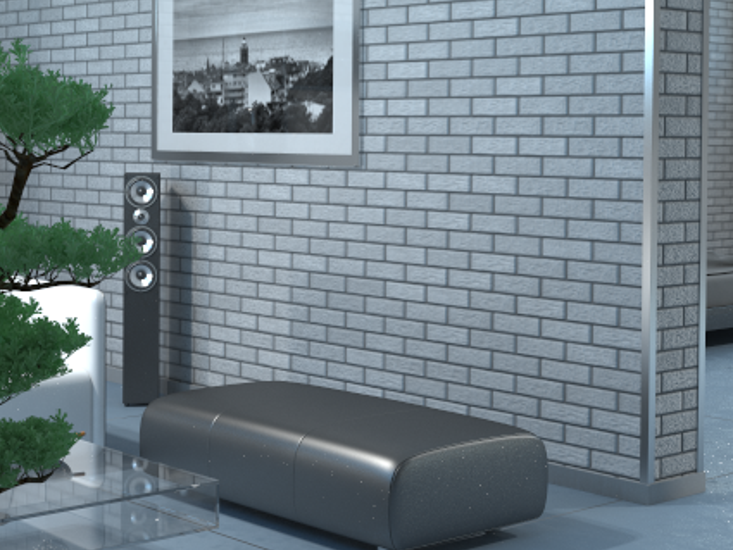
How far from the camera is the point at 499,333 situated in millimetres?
5623

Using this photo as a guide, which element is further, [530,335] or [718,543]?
[530,335]

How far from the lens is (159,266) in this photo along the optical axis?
275 inches

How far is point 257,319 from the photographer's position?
6.71 meters

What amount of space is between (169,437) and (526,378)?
4.29 feet

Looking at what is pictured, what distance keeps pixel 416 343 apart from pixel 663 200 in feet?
4.19

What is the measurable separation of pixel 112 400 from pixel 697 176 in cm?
309

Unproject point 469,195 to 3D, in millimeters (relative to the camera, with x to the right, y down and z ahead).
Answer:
(386, -297, 5694)

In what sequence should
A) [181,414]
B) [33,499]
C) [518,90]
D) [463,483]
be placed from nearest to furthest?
[33,499], [463,483], [181,414], [518,90]

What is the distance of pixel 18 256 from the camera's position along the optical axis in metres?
1.88

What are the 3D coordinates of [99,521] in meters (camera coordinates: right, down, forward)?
(-0.72, 0.66, 4.19)

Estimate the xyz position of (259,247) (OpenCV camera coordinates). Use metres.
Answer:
(-0.46, -0.12, 6.67)

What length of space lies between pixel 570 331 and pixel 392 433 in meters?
1.05

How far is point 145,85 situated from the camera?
23.9ft

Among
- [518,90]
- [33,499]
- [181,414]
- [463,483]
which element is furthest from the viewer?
[518,90]

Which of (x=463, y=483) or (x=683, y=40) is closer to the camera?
(x=463, y=483)

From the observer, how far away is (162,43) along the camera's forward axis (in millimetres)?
7121

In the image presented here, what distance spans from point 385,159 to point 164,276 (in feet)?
5.39

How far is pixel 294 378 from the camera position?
6540mm

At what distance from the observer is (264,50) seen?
21.5 ft

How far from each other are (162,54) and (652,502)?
3.27 meters

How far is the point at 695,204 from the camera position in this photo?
17.2 ft
